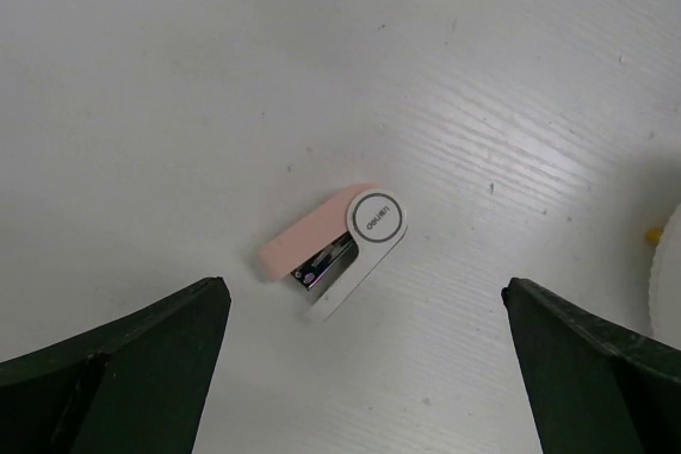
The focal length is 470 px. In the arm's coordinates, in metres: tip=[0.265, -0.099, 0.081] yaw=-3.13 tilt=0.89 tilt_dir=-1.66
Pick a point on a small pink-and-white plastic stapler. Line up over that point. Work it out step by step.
Small pink-and-white plastic stapler: pixel (364, 217)
Spot straight below the gripper: (357, 274)
Gap right in the picture ≈ 0.003 m
Gap up in the picture ≈ 0.024 m
Picture right, in the arm's axes = (cos(yaw), sin(yaw)) = (cos(-3.13), sin(-3.13)) = (-1.000, -0.012)
Picture up, in the arm's axes = (-sin(yaw), cos(yaw)) = (0.012, -1.000)
Move = gap right × picture right + gap up × picture up = 0.003 × (-1.000, -0.012) + 0.024 × (0.012, -1.000) = (-0.003, -0.024) m
Goal = tip + move = (0.265, -0.099) + (-0.003, -0.024) = (0.262, -0.123) m
Distance to move = √((-0.003)² + (-0.024)²) = 0.024 m
Lined up before moving (within 0.02 m)? 0.024 ≥ 0.02, so no
